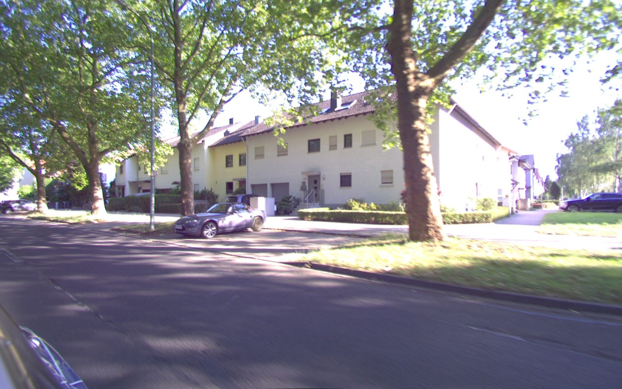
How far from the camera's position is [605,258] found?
6.62 meters

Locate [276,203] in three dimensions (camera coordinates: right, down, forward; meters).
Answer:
(-2.12, 0.71, 23.03)

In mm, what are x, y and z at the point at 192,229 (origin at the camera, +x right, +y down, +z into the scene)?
(-4003, 1259, 11405)

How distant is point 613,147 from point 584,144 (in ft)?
9.32

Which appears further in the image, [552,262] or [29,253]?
[29,253]

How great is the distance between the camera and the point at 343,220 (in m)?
16.9

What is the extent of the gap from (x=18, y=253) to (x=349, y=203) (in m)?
17.6

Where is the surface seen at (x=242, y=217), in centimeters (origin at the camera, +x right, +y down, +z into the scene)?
(-253, 92, 1282)

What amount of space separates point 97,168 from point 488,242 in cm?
2405

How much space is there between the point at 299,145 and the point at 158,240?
15.5 meters

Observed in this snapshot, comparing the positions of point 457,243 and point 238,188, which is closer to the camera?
point 457,243

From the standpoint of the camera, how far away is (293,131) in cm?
2593

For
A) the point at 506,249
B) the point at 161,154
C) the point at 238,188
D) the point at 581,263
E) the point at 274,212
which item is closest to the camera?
the point at 581,263

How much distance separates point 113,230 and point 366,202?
1476 centimetres

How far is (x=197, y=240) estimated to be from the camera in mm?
11618

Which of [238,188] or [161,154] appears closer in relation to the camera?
[161,154]

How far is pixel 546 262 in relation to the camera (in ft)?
20.3

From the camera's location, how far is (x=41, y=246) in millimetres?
10632

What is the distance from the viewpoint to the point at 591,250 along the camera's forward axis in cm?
746

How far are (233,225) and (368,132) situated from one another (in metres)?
12.8

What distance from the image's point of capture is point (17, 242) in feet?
38.2

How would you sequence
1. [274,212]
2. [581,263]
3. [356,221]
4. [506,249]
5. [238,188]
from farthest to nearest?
[238,188] → [274,212] → [356,221] → [506,249] → [581,263]

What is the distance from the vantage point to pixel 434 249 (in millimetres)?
7072
